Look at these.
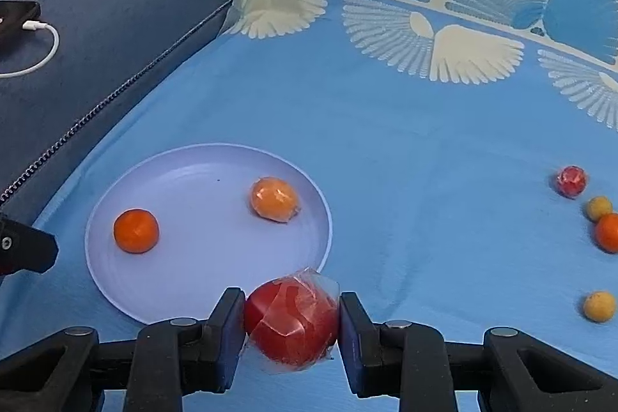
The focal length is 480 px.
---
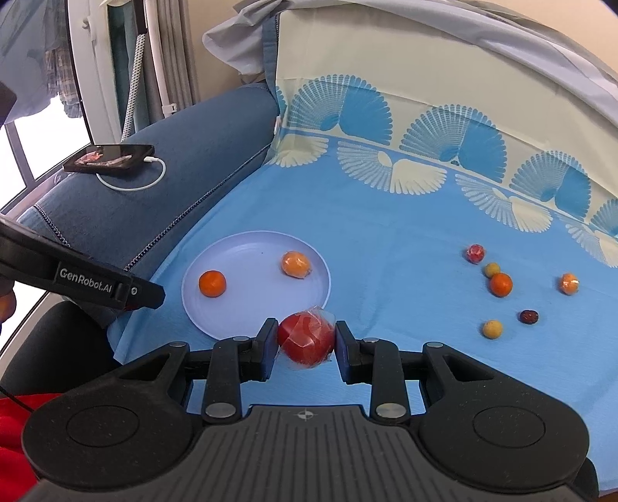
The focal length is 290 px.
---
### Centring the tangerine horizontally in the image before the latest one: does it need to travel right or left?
left

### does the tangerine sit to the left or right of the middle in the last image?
right

